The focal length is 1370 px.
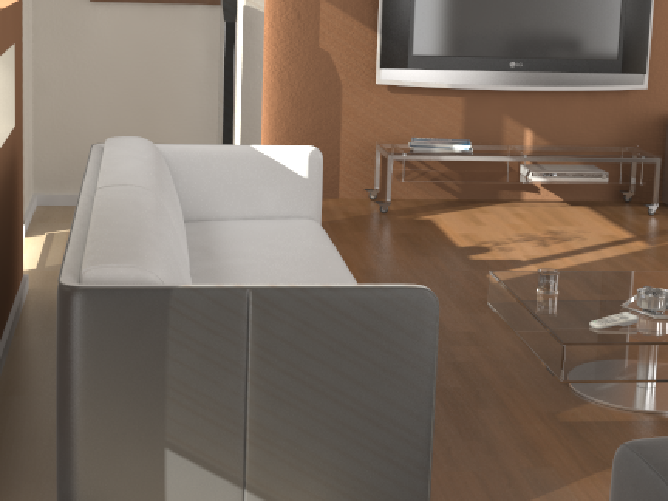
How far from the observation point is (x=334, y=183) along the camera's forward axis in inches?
310

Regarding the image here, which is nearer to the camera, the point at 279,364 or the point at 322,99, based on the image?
the point at 279,364

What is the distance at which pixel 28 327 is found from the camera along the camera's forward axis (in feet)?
17.0

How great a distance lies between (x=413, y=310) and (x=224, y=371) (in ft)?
1.56

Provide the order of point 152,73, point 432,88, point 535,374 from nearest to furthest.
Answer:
point 535,374, point 152,73, point 432,88

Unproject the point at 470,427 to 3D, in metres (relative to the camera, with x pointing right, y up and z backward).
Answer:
(0.42, -0.55, -4.28)

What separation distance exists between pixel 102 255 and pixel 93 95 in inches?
164

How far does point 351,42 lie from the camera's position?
7.71 metres

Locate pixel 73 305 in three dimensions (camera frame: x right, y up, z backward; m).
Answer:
(-0.61, -0.13, -3.21)

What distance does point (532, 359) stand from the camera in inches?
197

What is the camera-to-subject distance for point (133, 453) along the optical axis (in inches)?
130

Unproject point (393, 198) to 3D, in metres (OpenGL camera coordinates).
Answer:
(0.35, 0.30, -7.95)

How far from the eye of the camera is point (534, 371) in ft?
15.9

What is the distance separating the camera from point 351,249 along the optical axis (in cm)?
663

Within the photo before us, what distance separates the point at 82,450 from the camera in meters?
3.29

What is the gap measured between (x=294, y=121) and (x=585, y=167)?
1.68 meters

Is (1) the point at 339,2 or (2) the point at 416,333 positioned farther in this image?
(1) the point at 339,2

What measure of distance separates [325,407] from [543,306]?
1.42 meters

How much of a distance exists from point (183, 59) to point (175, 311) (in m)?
4.30

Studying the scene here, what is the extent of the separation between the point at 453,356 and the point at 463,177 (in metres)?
2.82

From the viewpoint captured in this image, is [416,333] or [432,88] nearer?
[416,333]

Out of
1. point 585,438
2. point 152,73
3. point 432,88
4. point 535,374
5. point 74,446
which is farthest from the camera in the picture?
point 432,88

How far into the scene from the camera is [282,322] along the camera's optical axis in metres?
3.28
